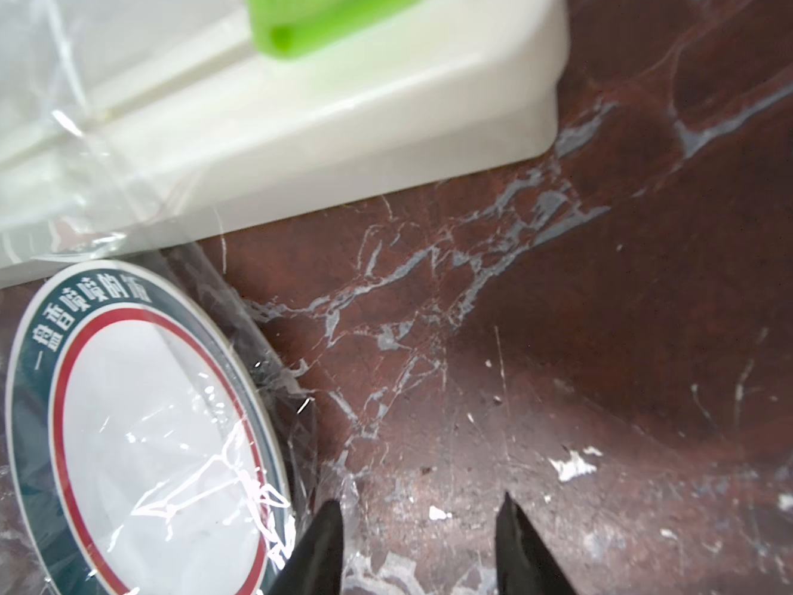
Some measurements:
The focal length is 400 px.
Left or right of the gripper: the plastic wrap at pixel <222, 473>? left
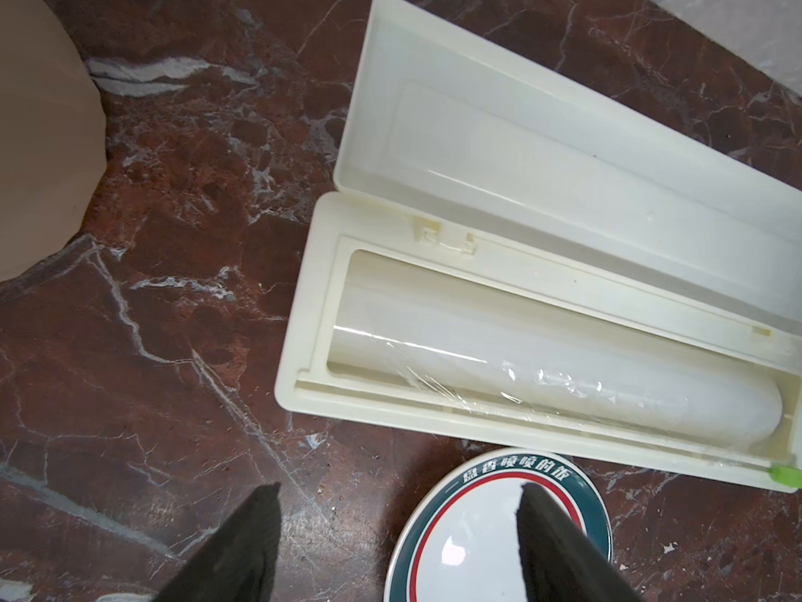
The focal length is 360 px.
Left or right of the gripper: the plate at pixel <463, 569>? right
